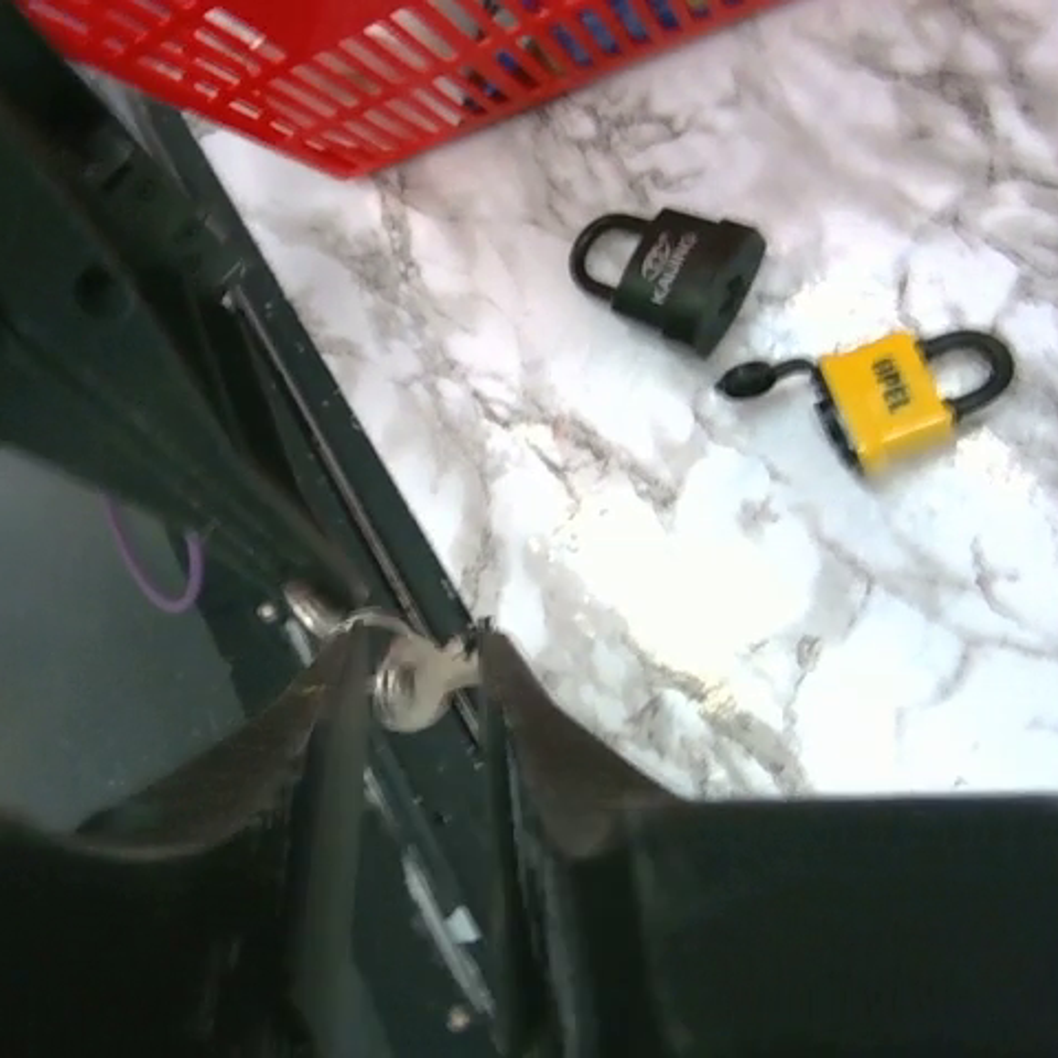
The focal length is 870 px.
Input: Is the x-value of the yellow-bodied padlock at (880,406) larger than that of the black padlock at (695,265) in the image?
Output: yes
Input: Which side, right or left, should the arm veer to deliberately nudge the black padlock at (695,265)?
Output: right
